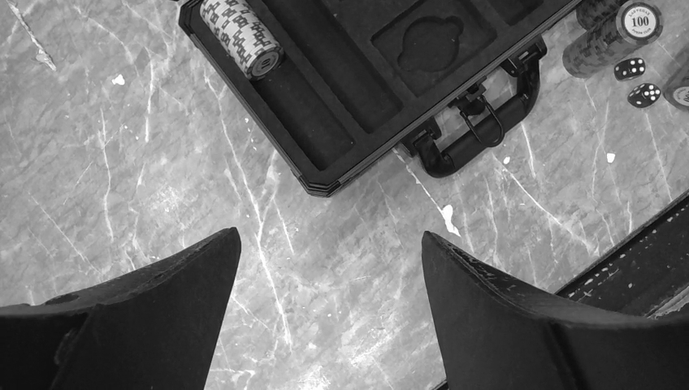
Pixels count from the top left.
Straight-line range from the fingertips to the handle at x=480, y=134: 9.3 inches.
